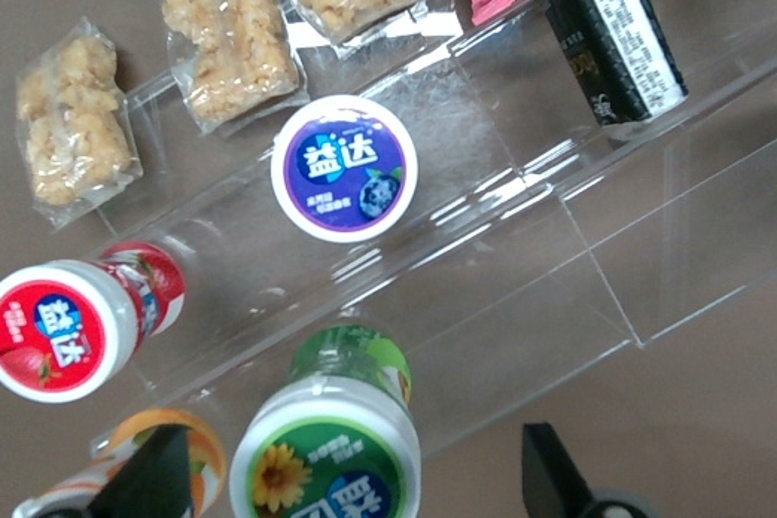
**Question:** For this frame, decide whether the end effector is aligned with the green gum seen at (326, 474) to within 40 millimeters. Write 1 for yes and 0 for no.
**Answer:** 1

